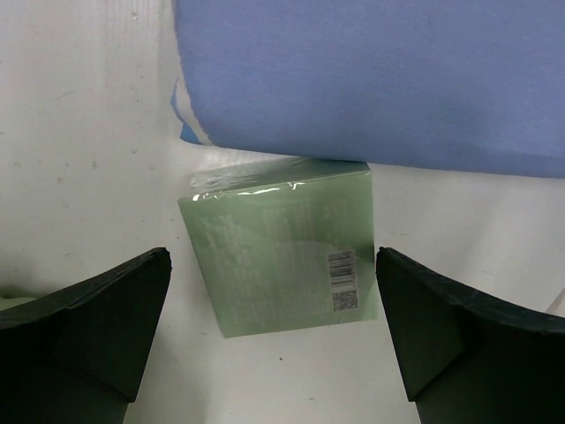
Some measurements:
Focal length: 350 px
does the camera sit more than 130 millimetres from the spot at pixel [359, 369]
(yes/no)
yes
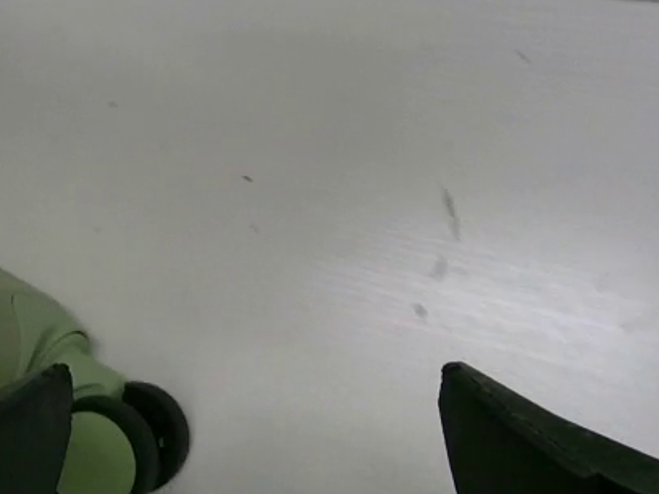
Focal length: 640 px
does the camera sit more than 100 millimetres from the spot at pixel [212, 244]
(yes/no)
yes
